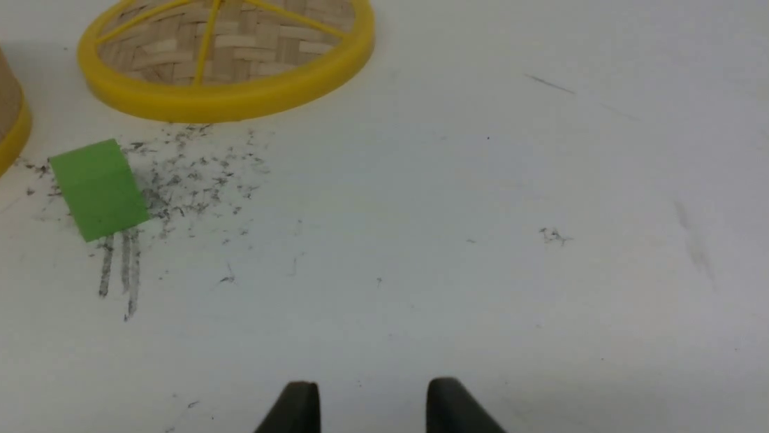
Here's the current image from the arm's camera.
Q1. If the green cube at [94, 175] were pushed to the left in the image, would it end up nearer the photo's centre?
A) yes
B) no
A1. B

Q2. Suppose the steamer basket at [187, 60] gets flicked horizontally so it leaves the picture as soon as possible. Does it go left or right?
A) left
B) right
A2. A

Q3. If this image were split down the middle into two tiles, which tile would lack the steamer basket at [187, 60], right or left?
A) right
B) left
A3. A

